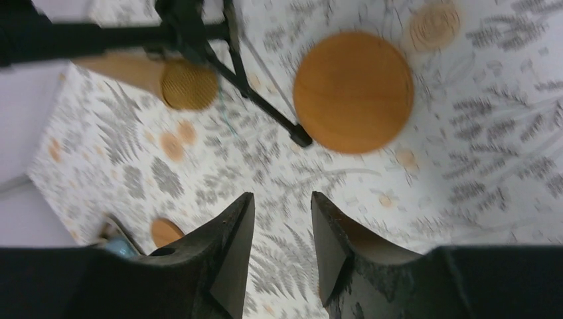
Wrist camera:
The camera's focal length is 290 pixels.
I'm about to grab the tan coaster at pixel (352, 86). How wide is it? 8.7 cm
What is the depth value of the tan coaster at pixel (352, 86)? 20.5 cm
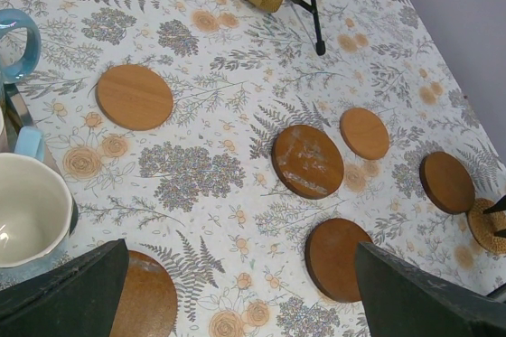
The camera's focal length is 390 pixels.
I'm about to grab the coaster at pixel (308, 163). How wide is it? 10.9 cm
What is the depth value of the coaster at pixel (308, 163)? 52.8 cm
